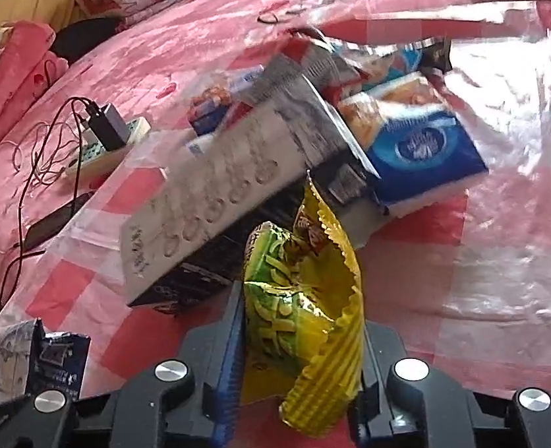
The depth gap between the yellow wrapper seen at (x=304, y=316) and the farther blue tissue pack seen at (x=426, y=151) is 80 millimeters.
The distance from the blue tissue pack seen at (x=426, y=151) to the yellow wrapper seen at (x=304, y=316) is 116 millimeters.
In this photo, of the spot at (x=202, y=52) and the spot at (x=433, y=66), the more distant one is the spot at (x=202, y=52).
